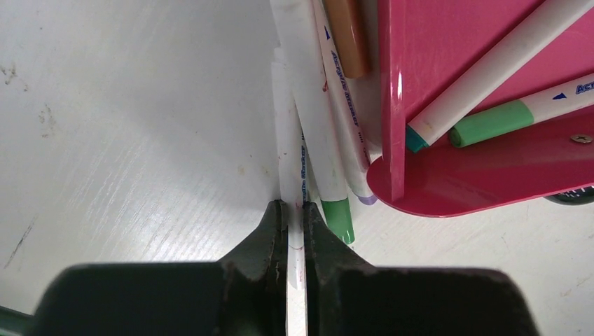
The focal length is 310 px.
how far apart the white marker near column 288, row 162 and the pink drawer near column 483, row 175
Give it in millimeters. Approximately 79 mm
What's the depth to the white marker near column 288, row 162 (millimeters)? Approximately 134 mm
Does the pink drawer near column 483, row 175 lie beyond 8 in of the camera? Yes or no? No
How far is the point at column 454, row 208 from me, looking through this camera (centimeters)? Approximately 10.8 cm
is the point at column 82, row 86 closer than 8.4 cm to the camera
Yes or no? No
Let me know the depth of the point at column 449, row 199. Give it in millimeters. Approximately 112 mm
